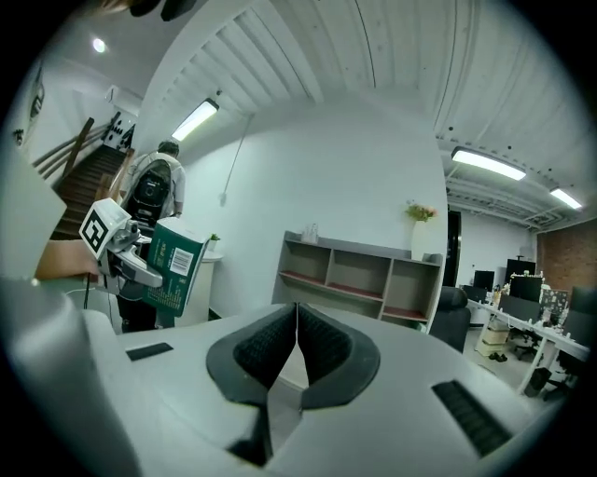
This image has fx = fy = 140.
1. Estimate the distance that separates the surface at (x=358, y=155) and the held pack at (x=173, y=265). A rough figure will do.
About 118cm.
2. I need the actual distance from the surface at (x=192, y=314) to the surface at (x=373, y=275), not the on-screen one. A rough figure will do.
About 137cm.
3. What's the camera depth reading for the held pack at (x=173, y=265)? A rough figure will do.
About 18cm.
4. Is the surface at (x=201, y=167) more than 300cm from where the picture was taken? Yes or no?
No.
5. Let me know the depth of the surface at (x=373, y=275). A rough figure will do.
About 77cm.
6. Find the depth of the surface at (x=393, y=117). A rough figure will do.
About 82cm.
7. Going by depth from the camera, is the surface at (x=215, y=221) the nearer one relative to the surface at (x=358, y=155)? Yes or no?
No.
8. The surface at (x=298, y=307) — depth? A rough figure will do.
About 10cm.
